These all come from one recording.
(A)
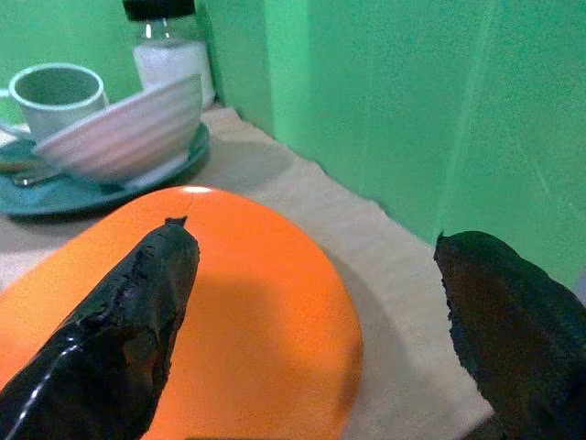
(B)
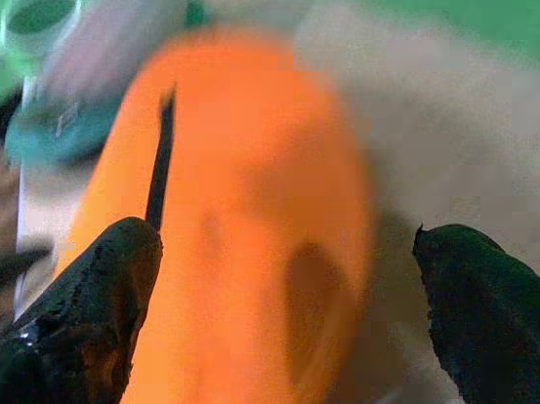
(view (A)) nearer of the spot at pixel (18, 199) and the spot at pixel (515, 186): the spot at pixel (515, 186)
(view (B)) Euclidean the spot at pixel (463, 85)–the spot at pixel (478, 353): 0.15 meters
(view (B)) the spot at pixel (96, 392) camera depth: 0.06 meters
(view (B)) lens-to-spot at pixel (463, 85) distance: 0.19 meters
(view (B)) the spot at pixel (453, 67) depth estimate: 0.20 meters
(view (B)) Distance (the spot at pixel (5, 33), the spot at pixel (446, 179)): 0.39 meters
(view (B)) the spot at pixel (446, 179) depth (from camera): 0.16 meters
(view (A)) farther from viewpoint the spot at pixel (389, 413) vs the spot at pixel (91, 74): the spot at pixel (91, 74)
